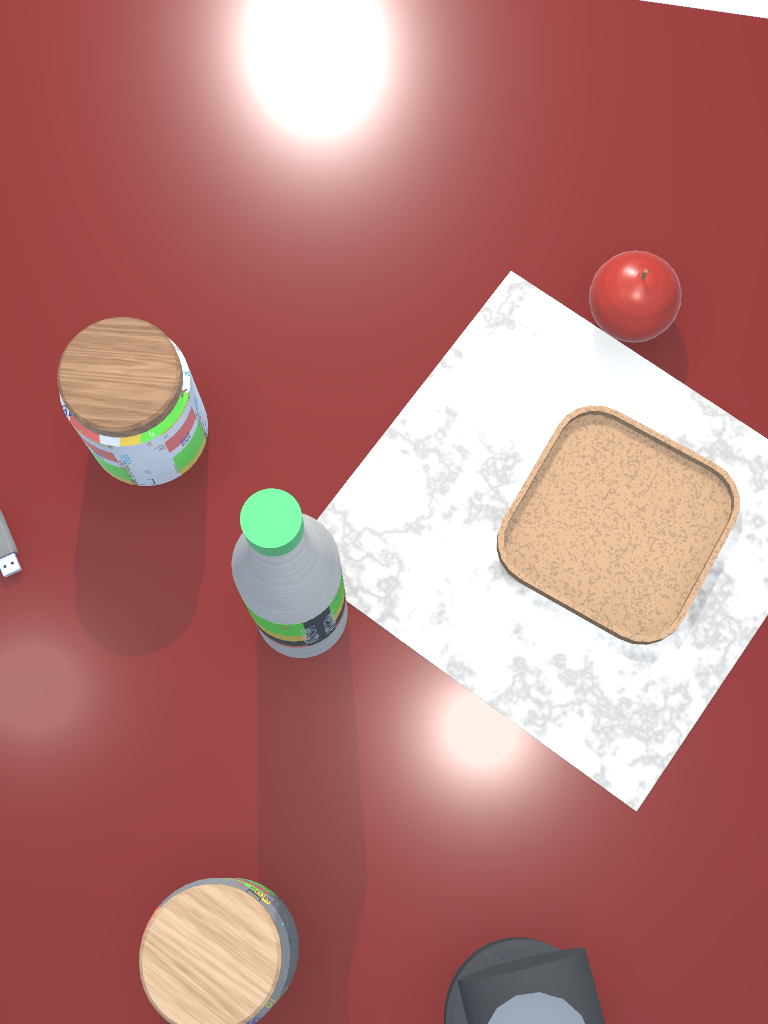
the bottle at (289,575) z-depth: 671 mm
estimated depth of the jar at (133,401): 770 mm
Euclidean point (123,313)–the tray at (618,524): 373 mm
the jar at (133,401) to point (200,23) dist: 361 mm
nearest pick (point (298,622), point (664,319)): point (298,622)
